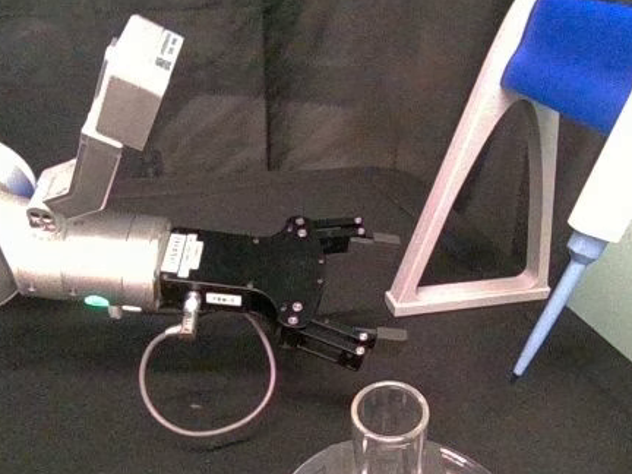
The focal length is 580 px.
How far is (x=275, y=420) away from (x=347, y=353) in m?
0.09

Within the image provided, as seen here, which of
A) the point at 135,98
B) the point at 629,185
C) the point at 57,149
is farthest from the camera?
the point at 57,149

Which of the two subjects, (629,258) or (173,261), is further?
(629,258)

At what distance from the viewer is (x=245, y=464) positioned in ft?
1.18

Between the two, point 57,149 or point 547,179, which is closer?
point 547,179

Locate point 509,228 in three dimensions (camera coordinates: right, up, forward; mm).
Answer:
(309, 12, 908)

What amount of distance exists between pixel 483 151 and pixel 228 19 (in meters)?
0.41

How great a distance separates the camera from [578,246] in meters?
0.31

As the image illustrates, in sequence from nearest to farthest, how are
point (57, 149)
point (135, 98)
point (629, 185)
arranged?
point (135, 98) < point (629, 185) < point (57, 149)

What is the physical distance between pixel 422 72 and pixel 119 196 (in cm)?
42.5

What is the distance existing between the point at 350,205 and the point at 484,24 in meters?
0.30

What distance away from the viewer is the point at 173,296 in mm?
349

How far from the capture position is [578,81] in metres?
0.36

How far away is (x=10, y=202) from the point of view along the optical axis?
0.33 m

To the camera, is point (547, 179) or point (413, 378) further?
point (547, 179)

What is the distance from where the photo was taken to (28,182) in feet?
1.23

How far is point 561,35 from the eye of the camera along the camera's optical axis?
0.38 meters

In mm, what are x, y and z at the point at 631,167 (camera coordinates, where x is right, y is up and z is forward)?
(158, 35, 285)

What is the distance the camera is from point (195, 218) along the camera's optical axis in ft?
2.19

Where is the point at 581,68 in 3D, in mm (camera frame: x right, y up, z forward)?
(167, 106, 362)

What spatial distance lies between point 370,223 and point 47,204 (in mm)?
427

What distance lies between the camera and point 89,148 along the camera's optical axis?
27.1cm

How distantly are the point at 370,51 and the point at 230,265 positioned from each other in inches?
19.78
